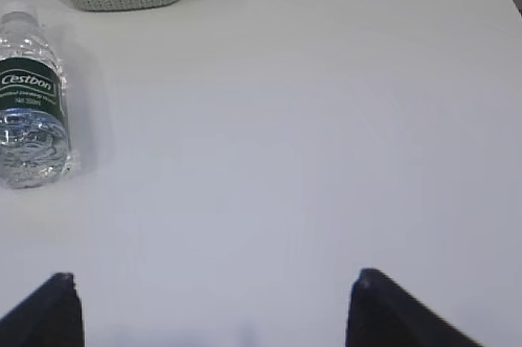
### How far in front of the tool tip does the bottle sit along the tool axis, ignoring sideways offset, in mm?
263 mm

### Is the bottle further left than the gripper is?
yes

